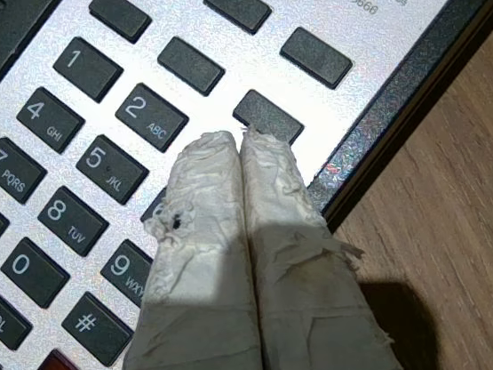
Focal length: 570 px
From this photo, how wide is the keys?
0.010 m
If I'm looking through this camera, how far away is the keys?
0.136 m
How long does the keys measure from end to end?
0.015 m
